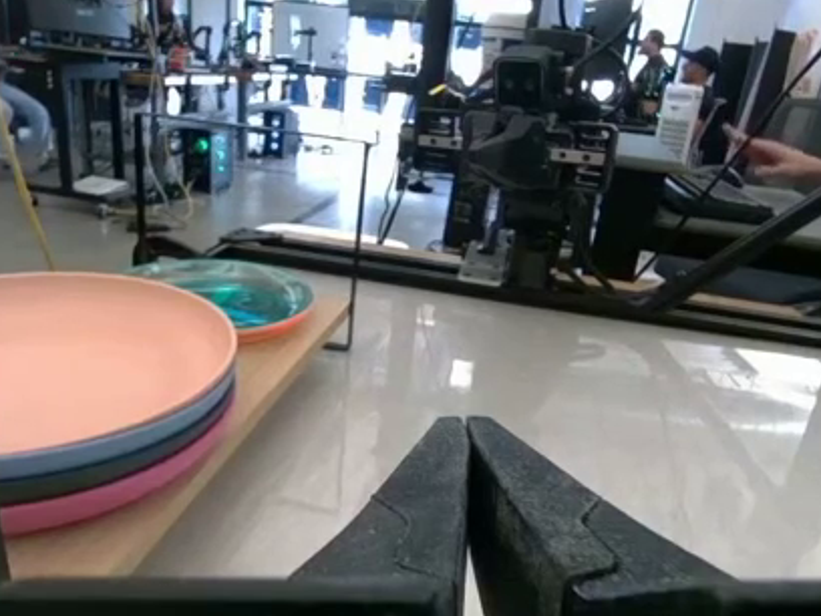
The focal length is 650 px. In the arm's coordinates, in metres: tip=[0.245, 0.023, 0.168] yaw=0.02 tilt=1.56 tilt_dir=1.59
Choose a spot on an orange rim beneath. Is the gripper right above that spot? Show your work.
Orange rim beneath: pixel (262, 335)
Where the gripper would land: below the picture
Error right in the picture ≈ -0.103 m
Error up in the picture ≈ 0.341 m
Picture right, in the arm's axes = (cos(yaw), sin(yaw)) = (cos(0.02), sin(0.02)) = (1.000, 0.020)
Picture up, in the arm's axes = (-sin(yaw), cos(yaw)) = (-0.020, 1.000)
Move = error right × picture right + error up × picture up = -0.103 × (1.000, 0.020) + 0.341 × (-0.020, 1.000) = (-0.110, 0.339) m
Target = tip + move = (0.245, 0.023) + (-0.110, 0.339) = (0.135, 0.362) m
Length of the move = √((-0.110)² + 0.339²) = 0.356 m
Lined up (within 0.02 m)? 0.356 ≥ 0.02, so no
